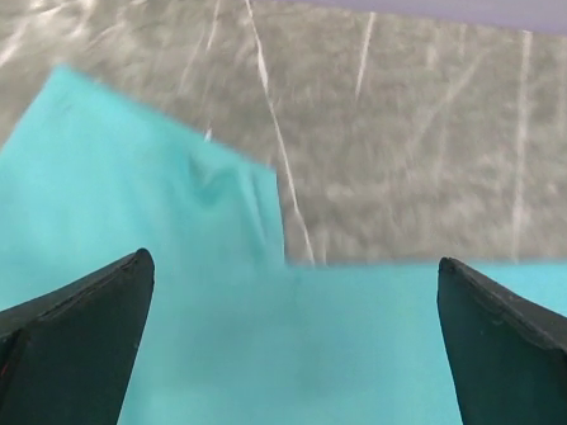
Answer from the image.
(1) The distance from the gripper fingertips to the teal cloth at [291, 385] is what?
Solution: Roughly 16.9 cm
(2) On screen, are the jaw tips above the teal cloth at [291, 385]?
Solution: Yes
